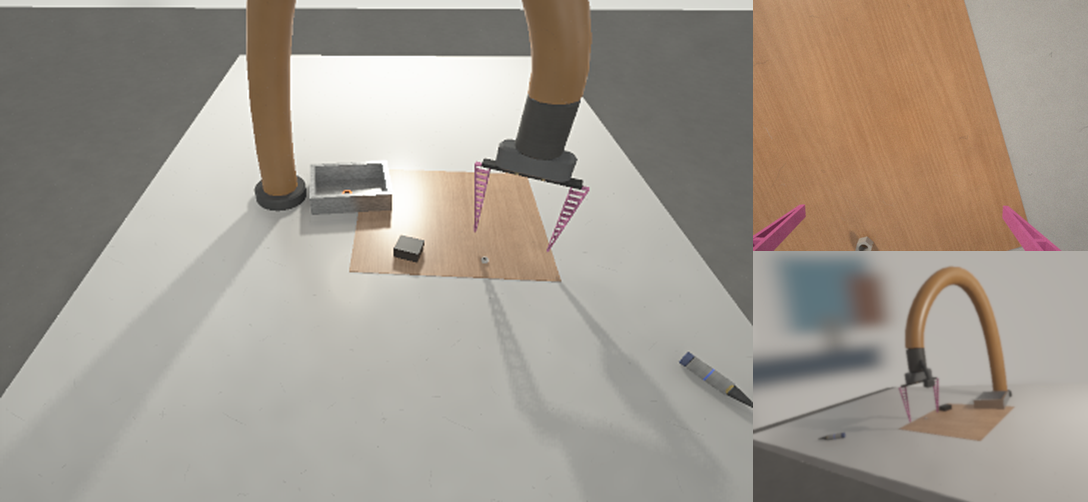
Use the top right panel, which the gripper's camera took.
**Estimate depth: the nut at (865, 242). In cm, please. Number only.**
13.5

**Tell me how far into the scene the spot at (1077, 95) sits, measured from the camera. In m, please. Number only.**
0.126

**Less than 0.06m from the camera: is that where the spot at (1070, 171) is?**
No.

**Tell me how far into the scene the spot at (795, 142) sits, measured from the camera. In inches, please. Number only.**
5.2

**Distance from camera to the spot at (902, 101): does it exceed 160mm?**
No.

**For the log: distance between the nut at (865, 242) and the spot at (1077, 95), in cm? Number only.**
16.0

